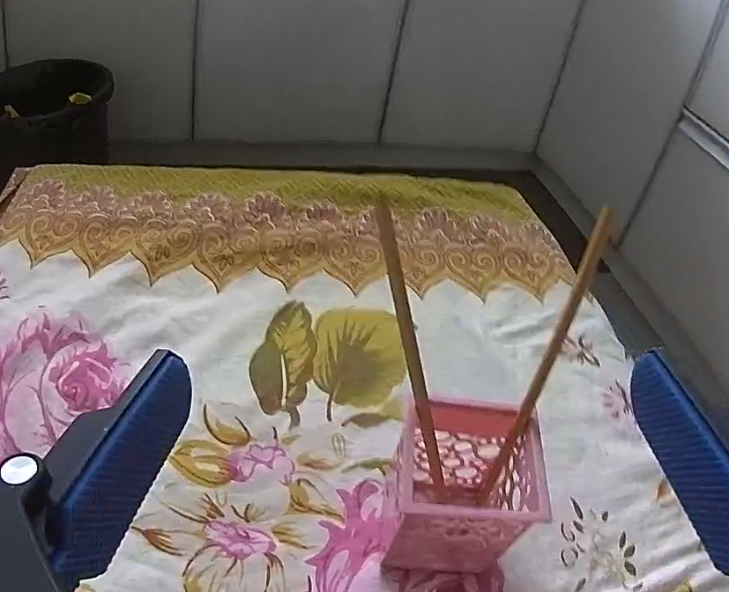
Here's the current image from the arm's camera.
1. More than 190 centimeters between the camera and the surface at <48, 102>?
A: No
B: Yes
A
2. Tell me how far into the scene the surface at <291, 74> sits, measured from the camera.
A: 162.2 centimeters
B: 99.9 centimeters
C: 263.3 centimeters
D: 427.3 centimeters
B
3. Depth-wise, how much farther is the surface at <132, 144> than the surface at <12, 340>?
A: 112.7 centimeters
B: 65.6 centimeters
B
4. The surface at <5, 259> vs the surface at <611, 274>: is the first one farther from the camera?
A: No
B: Yes
A
